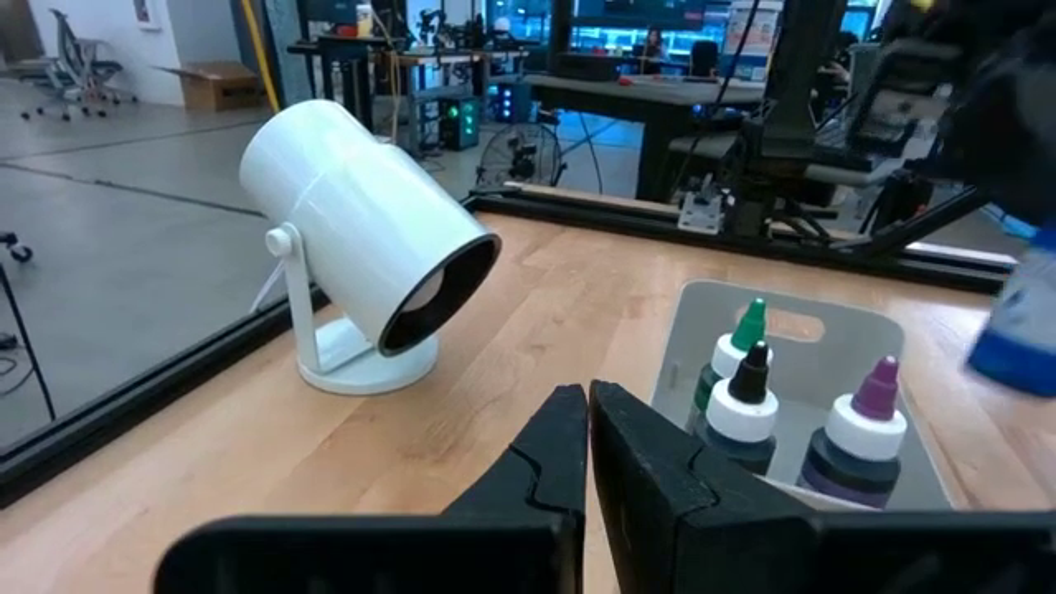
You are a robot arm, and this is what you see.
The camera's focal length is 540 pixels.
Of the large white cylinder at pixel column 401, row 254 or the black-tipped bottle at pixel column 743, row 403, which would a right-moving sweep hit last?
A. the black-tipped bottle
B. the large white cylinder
A
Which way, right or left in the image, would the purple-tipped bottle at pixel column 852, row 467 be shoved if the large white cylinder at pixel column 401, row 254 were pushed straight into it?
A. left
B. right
B
